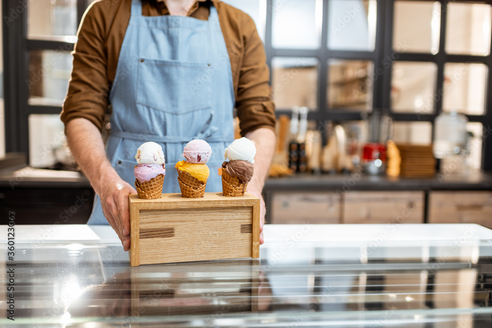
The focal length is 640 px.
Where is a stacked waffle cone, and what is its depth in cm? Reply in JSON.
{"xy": [149, 171], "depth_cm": 149.3}
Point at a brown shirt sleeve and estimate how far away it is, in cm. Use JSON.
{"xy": [253, 83], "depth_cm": 212.7}
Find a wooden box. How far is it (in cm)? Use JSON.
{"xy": [193, 228], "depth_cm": 150.0}
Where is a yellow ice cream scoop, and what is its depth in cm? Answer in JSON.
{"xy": [195, 170], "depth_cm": 153.1}
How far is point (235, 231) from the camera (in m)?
1.537
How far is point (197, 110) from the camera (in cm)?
209.0
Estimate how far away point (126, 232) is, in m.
1.477
